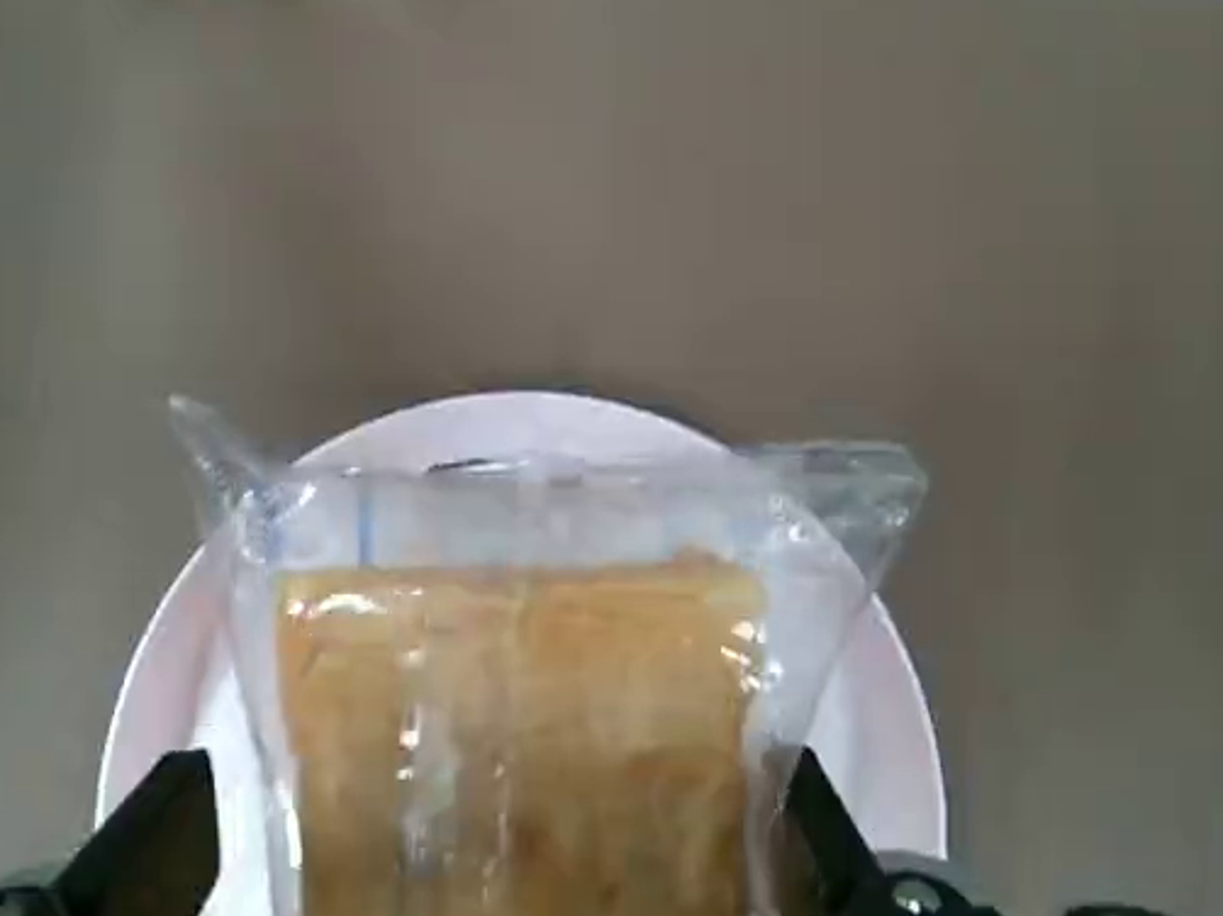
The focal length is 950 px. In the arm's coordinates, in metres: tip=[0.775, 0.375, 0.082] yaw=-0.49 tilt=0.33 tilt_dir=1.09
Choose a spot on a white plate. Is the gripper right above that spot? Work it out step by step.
White plate: at (169, 661)
Where the gripper would land: (497, 753)
Gap right in the image ≈ -0.080 m
Gap up in the image ≈ 0.013 m
Image right, in the arm's axes = (cos(yaw), sin(yaw)) = (cos(-0.49), sin(-0.49)) = (0.882, -0.471)
Image up, in the arm's axes = (-sin(yaw), cos(yaw)) = (0.471, 0.882)
Move = gap right × image right + gap up × image up = -0.080 × (0.882, -0.471) + 0.013 × (0.471, 0.882) = (-0.064, 0.049) m
New position = tip + move = (0.775, 0.375) + (-0.064, 0.049) = (0.711, 0.424) m
Distance to move = √((-0.064)² + 0.049²) = 0.081 m
Lined up (within 0.02 m)? 0.081 ≥ 0.02, so no
